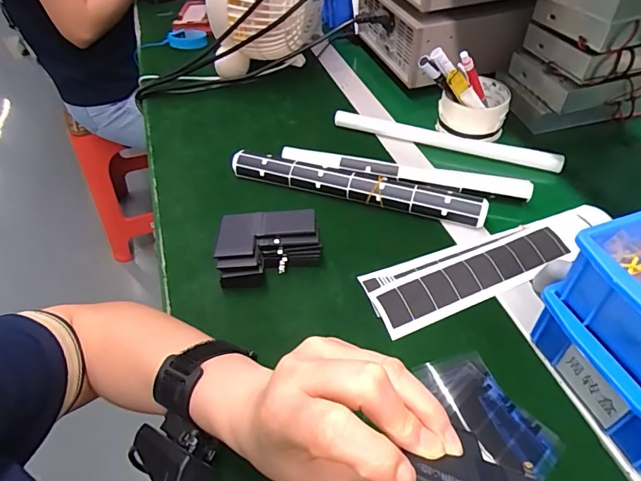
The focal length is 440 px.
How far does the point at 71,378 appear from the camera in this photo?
31.7 cm

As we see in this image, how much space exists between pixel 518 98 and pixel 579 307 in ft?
1.24

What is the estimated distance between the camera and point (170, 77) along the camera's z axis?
26.56 inches

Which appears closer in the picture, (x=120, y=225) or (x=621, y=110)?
(x=621, y=110)

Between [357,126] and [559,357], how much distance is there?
382 mm

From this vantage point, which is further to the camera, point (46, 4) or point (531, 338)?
point (46, 4)

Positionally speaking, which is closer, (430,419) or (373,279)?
(430,419)

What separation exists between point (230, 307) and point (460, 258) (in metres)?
0.23

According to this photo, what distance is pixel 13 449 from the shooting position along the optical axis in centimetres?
25.9

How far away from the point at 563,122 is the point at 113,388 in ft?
2.02

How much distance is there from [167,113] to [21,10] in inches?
22.56

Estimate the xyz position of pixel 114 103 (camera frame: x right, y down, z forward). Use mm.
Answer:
(-493, -329, 1043)

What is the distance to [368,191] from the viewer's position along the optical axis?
1.604 feet

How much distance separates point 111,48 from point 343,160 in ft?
2.44

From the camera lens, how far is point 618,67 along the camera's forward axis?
536mm

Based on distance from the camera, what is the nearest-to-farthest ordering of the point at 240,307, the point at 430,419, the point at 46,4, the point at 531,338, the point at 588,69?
the point at 430,419
the point at 531,338
the point at 240,307
the point at 588,69
the point at 46,4

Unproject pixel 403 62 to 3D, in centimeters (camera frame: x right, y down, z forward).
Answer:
(12.6, -27.1, 66.4)

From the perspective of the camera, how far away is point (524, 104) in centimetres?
59.0

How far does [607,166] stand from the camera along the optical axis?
0.62 m

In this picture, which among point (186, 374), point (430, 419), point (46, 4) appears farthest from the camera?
point (46, 4)

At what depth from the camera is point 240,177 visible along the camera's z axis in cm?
54.0

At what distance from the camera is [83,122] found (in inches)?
43.21

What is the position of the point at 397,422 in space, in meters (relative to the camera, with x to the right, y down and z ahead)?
(0.032, 0.076, 0.182)
